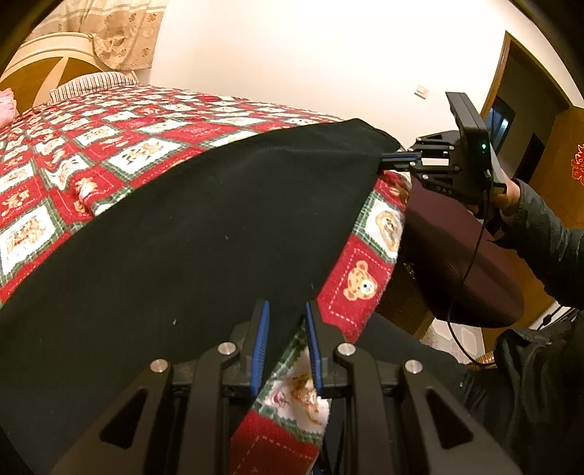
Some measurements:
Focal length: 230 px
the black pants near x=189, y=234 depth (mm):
128
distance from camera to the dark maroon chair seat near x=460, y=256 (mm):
303
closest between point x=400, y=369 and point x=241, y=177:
point x=400, y=369
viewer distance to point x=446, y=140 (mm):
175
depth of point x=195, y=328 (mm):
99
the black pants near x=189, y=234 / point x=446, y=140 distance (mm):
262
